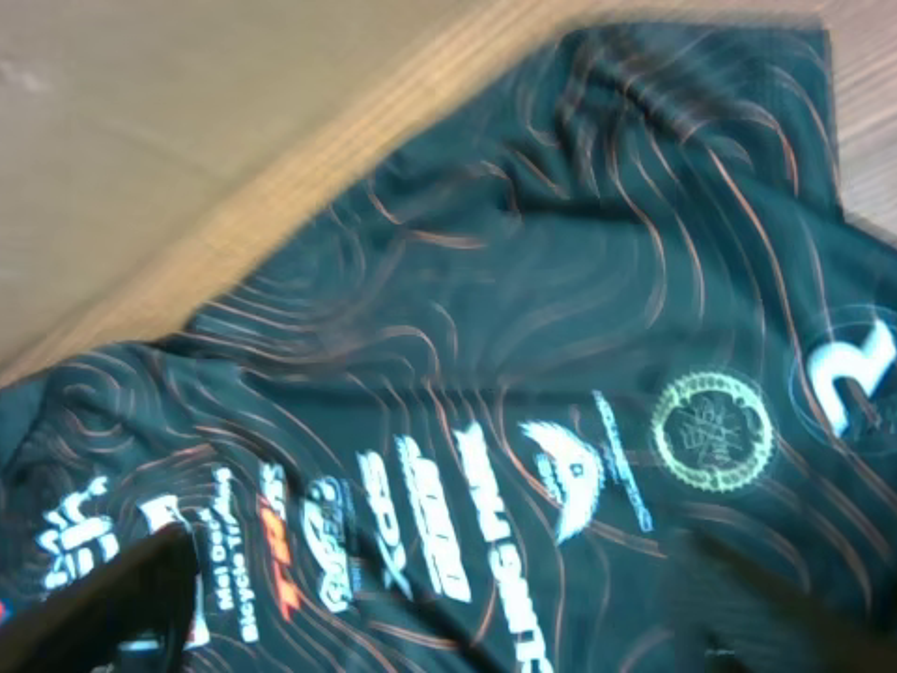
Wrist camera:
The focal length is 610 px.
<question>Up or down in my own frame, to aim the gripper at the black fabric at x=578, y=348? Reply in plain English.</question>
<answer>The gripper should go down.</answer>
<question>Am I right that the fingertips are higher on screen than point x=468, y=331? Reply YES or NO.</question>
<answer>NO.</answer>
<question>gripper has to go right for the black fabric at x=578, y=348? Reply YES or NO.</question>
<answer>YES</answer>
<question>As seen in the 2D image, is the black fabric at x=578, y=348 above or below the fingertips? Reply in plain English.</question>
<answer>In the 2D image, the black fabric at x=578, y=348 is above the fingertips.</answer>
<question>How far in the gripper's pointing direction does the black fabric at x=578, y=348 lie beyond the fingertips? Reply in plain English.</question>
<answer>Something like 16.0 cm.</answer>
